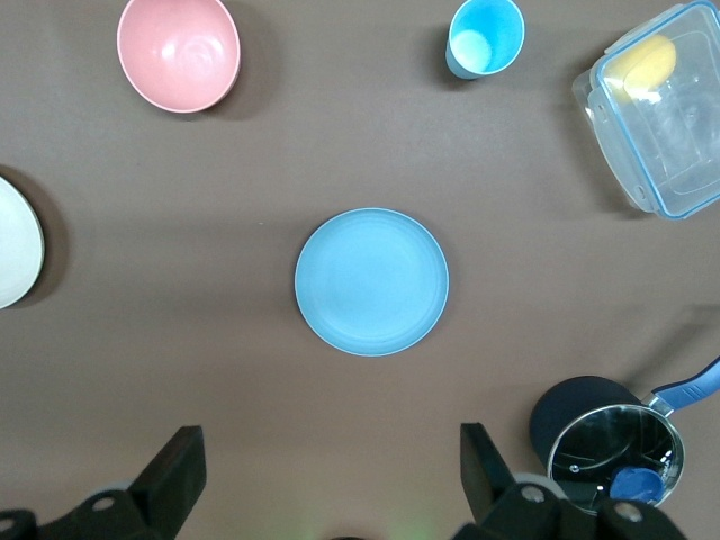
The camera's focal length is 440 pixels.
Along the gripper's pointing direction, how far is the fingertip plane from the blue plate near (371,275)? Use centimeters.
42.3 cm
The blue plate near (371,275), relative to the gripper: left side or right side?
right
